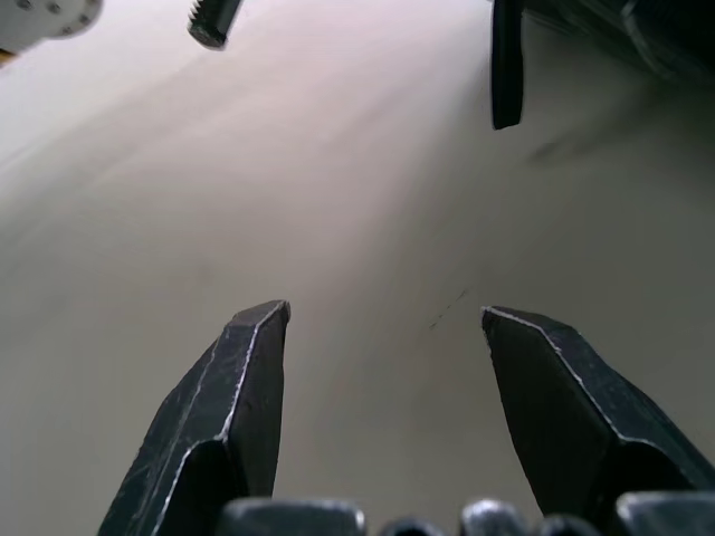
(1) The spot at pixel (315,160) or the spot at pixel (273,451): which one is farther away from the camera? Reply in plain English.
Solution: Of the pair the spot at pixel (315,160) and the spot at pixel (273,451), the one farther out is the spot at pixel (315,160).
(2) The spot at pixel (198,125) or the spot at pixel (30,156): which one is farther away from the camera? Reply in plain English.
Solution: Of the pair the spot at pixel (198,125) and the spot at pixel (30,156), the one farther out is the spot at pixel (30,156).
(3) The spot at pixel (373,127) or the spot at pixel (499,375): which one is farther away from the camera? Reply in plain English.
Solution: Of the pair the spot at pixel (373,127) and the spot at pixel (499,375), the one farther out is the spot at pixel (373,127).
